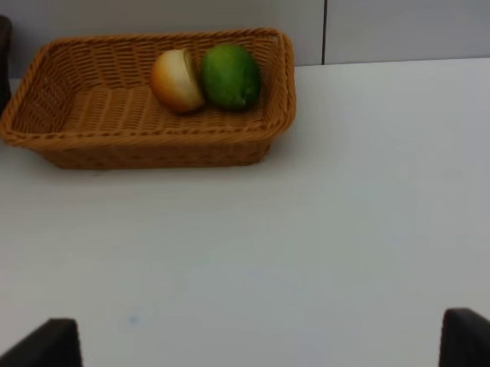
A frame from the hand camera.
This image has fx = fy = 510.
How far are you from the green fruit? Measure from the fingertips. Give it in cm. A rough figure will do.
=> 43
